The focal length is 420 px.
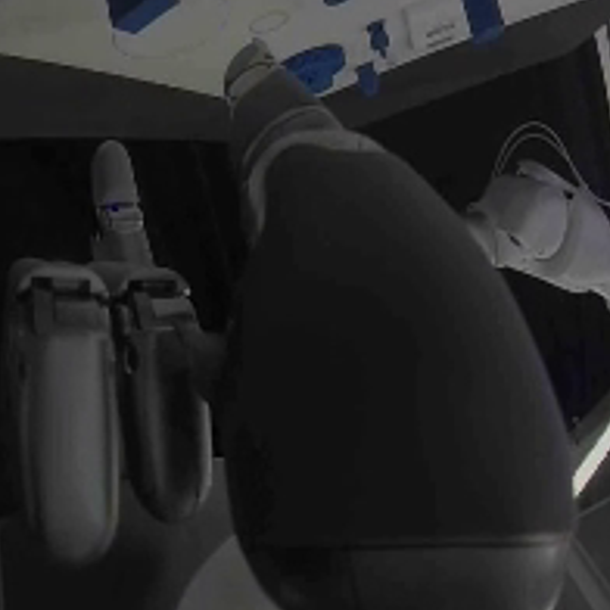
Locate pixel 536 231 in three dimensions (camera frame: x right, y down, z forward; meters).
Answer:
(0.326, -0.070, 0.549)

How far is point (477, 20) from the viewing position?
0.165m

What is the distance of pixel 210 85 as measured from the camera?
29.0 centimetres

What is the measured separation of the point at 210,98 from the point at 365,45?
5.28 inches

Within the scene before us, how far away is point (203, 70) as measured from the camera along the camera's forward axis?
0.842 feet

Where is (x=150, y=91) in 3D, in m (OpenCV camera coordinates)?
(-0.105, -0.119, 0.262)

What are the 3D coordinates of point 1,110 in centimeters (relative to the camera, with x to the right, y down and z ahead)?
(-17.4, -8.8, 18.8)

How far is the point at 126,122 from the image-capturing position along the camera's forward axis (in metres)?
0.302

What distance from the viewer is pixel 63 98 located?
21.2cm

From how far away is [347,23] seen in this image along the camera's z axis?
0.853 ft

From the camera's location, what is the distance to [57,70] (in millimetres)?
177

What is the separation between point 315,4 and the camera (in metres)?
0.180

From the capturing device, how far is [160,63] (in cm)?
22.0
